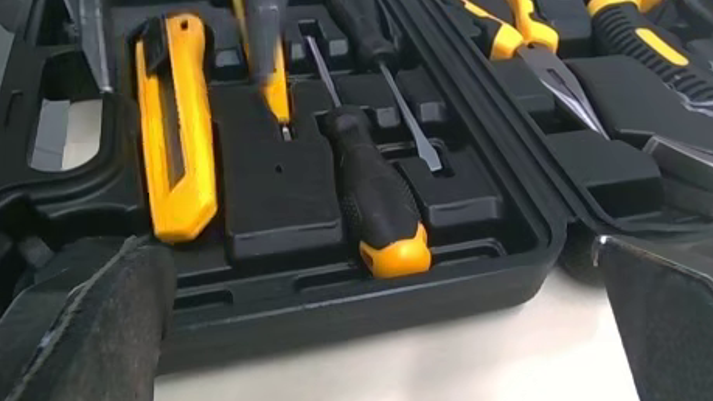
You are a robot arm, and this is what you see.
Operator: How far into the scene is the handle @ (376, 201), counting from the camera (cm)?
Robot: 20.1
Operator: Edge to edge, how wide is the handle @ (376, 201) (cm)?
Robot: 2.2
